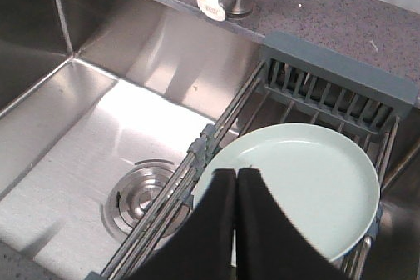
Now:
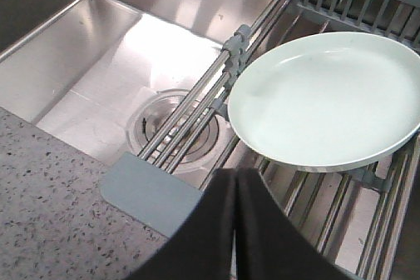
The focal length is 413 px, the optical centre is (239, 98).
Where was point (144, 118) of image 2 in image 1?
[118, 192]
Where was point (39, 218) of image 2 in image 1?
out of view
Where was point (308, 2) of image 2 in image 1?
[274, 83]
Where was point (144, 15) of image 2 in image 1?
[120, 80]
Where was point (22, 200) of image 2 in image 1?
out of view
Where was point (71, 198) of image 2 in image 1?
out of view
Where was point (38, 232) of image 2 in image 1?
out of view
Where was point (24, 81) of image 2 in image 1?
[2, 153]
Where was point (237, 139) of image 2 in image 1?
hidden
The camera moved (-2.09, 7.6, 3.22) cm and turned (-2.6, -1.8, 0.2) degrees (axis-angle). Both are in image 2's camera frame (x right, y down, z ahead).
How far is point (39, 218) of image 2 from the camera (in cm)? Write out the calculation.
Match in image 1: out of view, so can't triangulate
Depth ≈ 24.6 cm
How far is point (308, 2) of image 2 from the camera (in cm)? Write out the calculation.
Match in image 1: (274, 83)
Lens distortion: small
Without the rotation = (274, 83) rotated by (2.6, 1.8, -0.2) degrees = (287, 64)
Shift in y = 64 - 2 = 62 px
Pixels from centre = 64 - 98 = -34 px
Depth = (focal length · move down - pixels from centre · move ahead) / shift = (413 · 7.6 - (-34) · 3.22) / 62 = (3138.8 - (-109.48)) / 62 = 3248.28 / 62 = 52.4 cm
